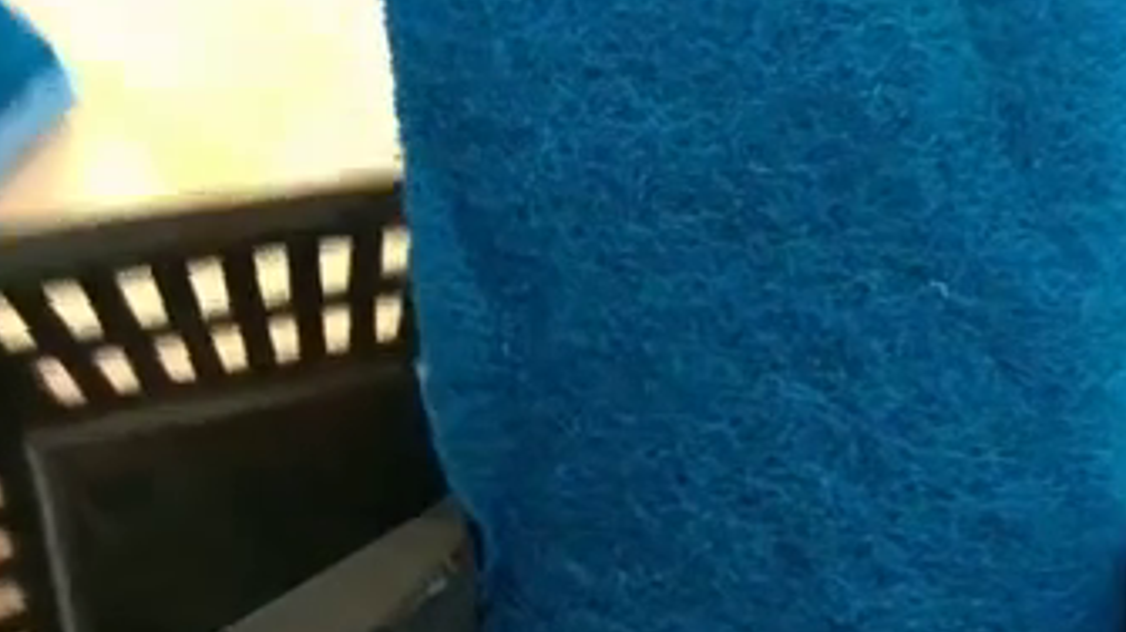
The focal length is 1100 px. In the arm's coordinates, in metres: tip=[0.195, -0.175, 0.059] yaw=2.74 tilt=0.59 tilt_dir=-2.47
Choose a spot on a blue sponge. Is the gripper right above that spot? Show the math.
Blue sponge: at (768, 405)
Where the gripper would land: (813, 552)
Offset right in the image ≈ -0.014 m
Offset up in the image ≈ 0.012 m
Image right, in the arm's axes = (cos(yaw), sin(yaw)) = (cos(2.74), sin(2.74)) = (-0.920, 0.391)
Image up, in the arm's axes = (-sin(yaw), cos(yaw)) = (-0.391, -0.920)
Move = offset right * image right + offset up * image up = -0.014 * (-0.920, 0.391) + 0.012 * (-0.391, -0.920) = (0.008, -0.017) m
New position = tip + move = (0.195, -0.175) + (0.008, -0.017) = (0.203, -0.192) m
Length of the move = sqrt(0.008^2 + (-0.017)^2) = 0.019 m
Lined up (within 0.02 m)? 0.019 < 0.02, so yes
